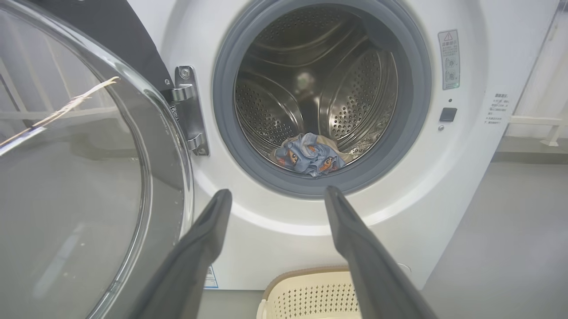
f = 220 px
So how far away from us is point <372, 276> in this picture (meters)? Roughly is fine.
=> I'd estimate 0.06m.
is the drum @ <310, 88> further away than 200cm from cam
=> nope
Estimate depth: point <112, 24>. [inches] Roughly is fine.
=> 8in or so.
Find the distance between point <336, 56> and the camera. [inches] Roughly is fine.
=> Point <336, 56> sits about 25in away.
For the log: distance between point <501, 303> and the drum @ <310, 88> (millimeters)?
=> The distance is about 789mm.
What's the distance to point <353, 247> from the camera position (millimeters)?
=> Its depth is about 71mm.
